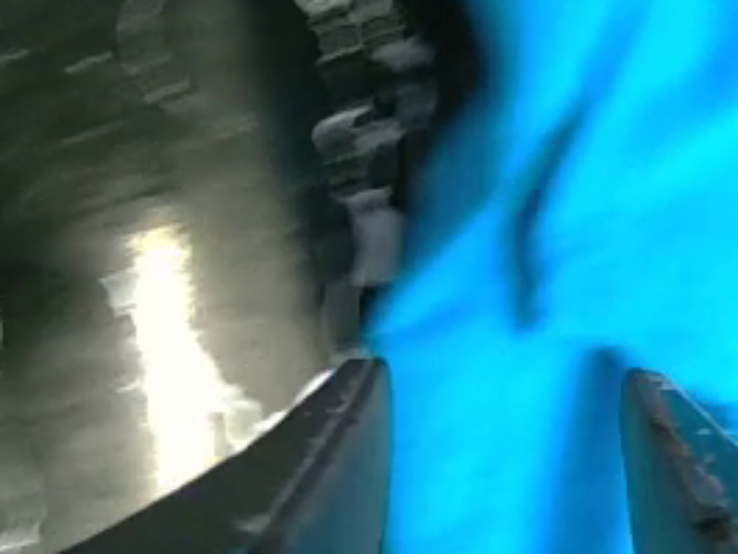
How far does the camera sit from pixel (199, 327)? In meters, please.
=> It's 0.182 m away.
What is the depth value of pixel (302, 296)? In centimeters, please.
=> 19.6 cm, roughly.
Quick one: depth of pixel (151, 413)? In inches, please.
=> It's 7.0 in away.
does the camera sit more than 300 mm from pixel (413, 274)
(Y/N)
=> N
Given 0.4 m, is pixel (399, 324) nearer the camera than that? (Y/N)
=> Y
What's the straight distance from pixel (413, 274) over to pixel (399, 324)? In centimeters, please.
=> It comes to 1.0 cm.
